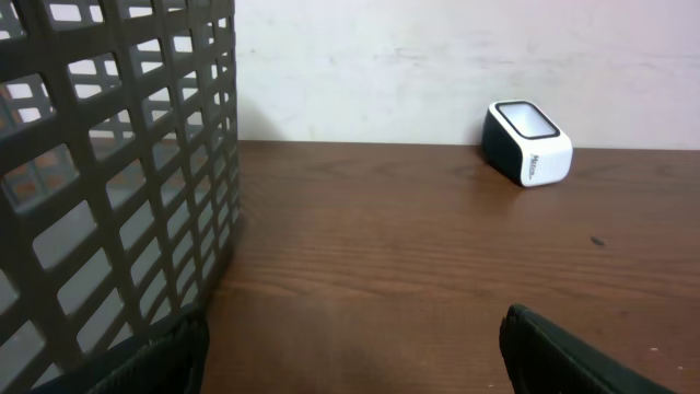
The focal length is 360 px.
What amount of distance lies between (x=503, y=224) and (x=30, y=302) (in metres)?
0.416

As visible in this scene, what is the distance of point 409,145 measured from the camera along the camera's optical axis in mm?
614

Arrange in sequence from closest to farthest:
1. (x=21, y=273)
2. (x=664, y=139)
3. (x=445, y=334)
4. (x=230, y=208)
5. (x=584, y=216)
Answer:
(x=21, y=273) < (x=445, y=334) < (x=230, y=208) < (x=584, y=216) < (x=664, y=139)

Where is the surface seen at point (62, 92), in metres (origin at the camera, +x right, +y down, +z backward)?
(-0.094, -0.034, -0.114)

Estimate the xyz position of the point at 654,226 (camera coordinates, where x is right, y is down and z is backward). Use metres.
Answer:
(0.366, 0.034, -0.425)

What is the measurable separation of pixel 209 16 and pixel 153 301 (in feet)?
0.569

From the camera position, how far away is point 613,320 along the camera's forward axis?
0.301 metres

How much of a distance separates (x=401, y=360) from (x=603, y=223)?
0.326 metres

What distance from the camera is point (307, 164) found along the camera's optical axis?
53.7 centimetres

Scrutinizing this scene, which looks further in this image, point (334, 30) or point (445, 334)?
point (334, 30)

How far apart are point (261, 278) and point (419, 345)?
15.4 centimetres

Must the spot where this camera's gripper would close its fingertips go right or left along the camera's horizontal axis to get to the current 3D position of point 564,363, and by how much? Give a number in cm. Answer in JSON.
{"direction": "right", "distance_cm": 4.2}

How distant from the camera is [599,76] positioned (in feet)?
1.834

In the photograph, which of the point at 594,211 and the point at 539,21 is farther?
the point at 539,21

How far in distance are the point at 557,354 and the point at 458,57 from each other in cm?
55.1

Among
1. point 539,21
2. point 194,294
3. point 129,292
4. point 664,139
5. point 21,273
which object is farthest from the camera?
point 664,139

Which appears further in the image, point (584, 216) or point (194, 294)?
point (584, 216)

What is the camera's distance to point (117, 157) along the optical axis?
5.78 inches

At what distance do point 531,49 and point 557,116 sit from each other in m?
0.128

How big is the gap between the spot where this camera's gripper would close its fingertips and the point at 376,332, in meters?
0.205

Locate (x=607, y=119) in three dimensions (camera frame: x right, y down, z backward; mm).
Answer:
(434, -132, -598)

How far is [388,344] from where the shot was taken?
0.907ft

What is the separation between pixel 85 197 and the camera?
0.131 m

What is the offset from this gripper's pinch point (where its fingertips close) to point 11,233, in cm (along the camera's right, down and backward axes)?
(-9.9, -2.3, -0.8)

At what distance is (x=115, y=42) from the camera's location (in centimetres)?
13.6

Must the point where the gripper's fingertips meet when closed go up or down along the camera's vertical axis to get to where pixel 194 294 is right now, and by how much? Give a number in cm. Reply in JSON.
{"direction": "down", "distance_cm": 3.7}

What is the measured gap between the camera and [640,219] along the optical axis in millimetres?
436
